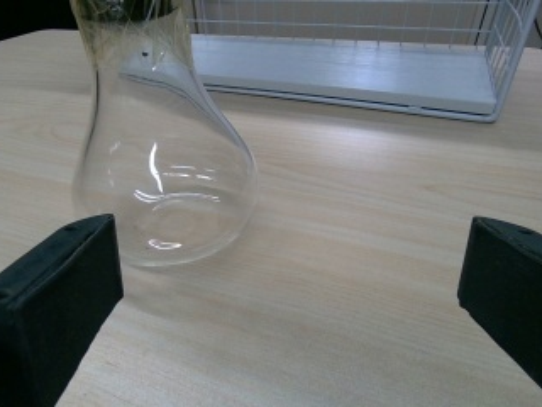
By my estimate, the spot at <178, 328> is 15.0 cm from the camera.
From the lens, the spot at <481, 363> is about 13.7 cm away.
The distance between the camera and the spot at <348, 248> comes out to 18.5 cm.
Between the spot at <166, 251> and the spot at <358, 316>, the one that lies farther from the camera is the spot at <166, 251>.
